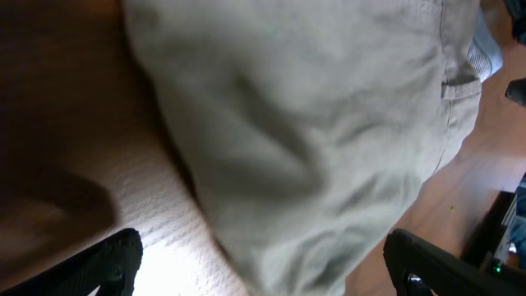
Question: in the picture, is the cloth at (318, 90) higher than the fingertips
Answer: Yes.

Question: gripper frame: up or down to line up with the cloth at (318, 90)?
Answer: Shift up.

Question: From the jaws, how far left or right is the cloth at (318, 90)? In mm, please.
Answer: From here, 25 mm to the right.

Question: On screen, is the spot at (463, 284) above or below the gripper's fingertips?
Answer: The spot at (463, 284) appears below the gripper's fingertips in the image.

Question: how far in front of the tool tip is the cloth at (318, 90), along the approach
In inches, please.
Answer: The cloth at (318, 90) is 2.0 in ahead.

